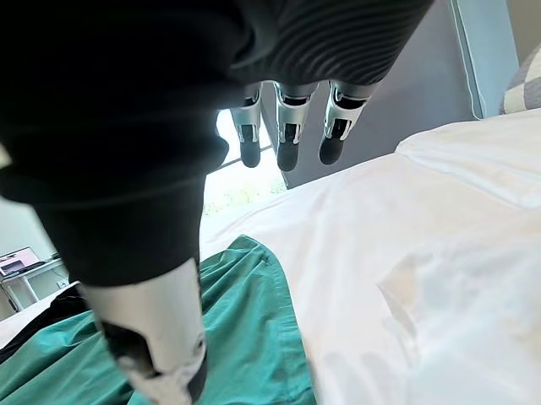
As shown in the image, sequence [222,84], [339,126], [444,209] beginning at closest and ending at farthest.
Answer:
[222,84]
[339,126]
[444,209]

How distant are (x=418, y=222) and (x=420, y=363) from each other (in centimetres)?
25.6

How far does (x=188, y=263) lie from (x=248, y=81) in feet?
0.181

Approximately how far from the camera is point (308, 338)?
9.81 inches

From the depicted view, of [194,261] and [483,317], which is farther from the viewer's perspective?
[483,317]

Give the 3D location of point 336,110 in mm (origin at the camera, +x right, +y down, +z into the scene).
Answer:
(39, -55, 137)

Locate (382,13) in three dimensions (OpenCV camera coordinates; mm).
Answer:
(28, -47, 60)

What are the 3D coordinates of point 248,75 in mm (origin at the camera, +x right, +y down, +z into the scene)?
(-4, -38, 71)

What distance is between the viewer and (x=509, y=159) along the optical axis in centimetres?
44.9

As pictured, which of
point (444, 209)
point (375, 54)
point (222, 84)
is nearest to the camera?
point (222, 84)

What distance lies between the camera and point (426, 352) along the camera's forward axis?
0.627 feet

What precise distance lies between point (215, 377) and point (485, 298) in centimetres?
23.9

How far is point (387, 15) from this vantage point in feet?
0.200

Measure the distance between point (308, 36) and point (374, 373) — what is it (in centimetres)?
22.9

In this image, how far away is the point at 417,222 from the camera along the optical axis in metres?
0.391

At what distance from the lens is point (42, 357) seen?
13.78 inches

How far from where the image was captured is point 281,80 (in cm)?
7.9

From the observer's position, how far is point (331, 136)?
6.29 inches

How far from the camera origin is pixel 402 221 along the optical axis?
40.7cm

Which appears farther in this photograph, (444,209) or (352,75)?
(444,209)

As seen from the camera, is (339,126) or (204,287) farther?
(204,287)

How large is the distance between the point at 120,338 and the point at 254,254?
0.380m

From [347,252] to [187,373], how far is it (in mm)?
334
